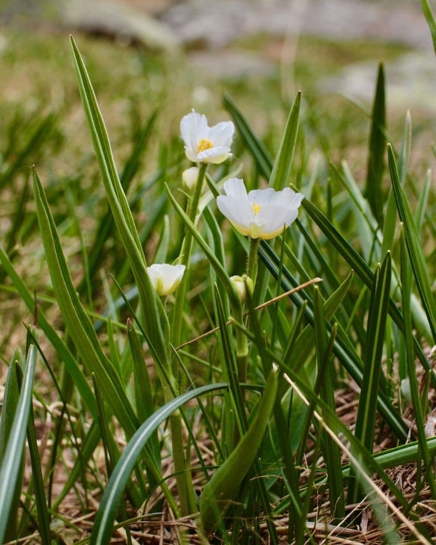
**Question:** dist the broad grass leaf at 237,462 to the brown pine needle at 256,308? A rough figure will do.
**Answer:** Around 50 mm

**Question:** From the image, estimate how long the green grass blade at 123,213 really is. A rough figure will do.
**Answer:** Around 98 mm

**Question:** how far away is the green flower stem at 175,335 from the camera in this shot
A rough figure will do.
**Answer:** Around 258 mm

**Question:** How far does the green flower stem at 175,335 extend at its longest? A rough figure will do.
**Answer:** Around 111 mm

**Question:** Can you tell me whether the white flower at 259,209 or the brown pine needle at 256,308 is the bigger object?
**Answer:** The brown pine needle

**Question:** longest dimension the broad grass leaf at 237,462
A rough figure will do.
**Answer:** Around 47 mm

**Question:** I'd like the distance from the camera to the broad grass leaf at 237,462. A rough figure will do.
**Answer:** Around 216 mm

